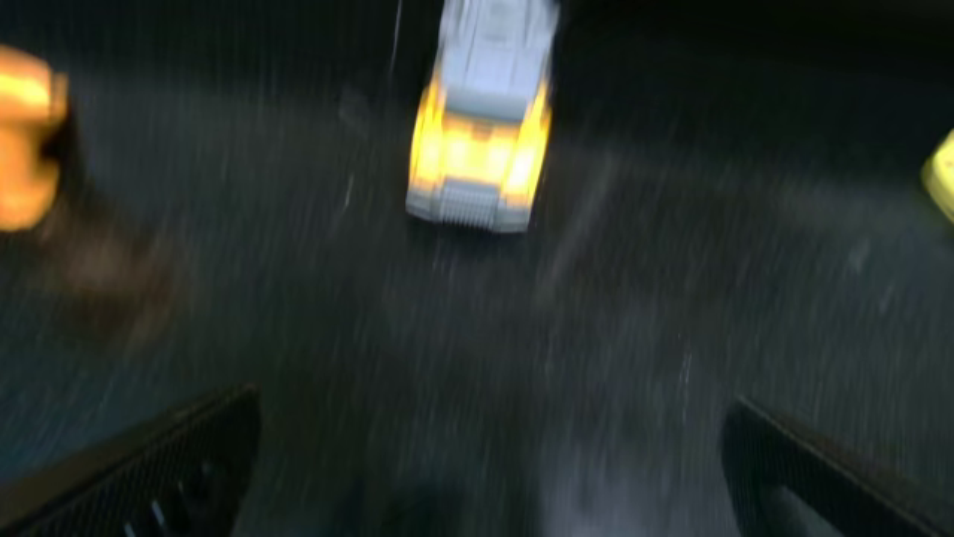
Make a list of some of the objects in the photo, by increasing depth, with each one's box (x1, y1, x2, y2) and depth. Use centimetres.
1. yellow toy car: [405, 0, 556, 233]; 19.2 cm
2. yellow object: [410, 76, 550, 206]; 19.9 cm
3. yellow toy car: [923, 133, 954, 221]; 27.4 cm

